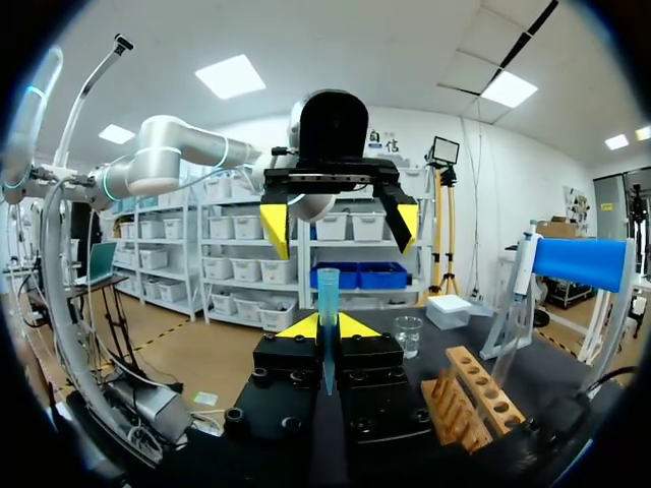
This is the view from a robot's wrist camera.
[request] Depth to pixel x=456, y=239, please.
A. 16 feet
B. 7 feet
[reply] B
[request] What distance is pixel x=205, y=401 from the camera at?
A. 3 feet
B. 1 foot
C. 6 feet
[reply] A
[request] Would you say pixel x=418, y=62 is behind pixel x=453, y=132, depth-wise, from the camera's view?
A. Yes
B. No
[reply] B
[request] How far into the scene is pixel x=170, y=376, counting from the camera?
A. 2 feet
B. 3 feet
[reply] B
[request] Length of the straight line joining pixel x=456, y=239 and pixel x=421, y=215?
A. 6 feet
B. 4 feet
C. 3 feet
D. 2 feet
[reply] D
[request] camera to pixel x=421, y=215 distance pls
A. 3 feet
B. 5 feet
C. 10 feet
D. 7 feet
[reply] D
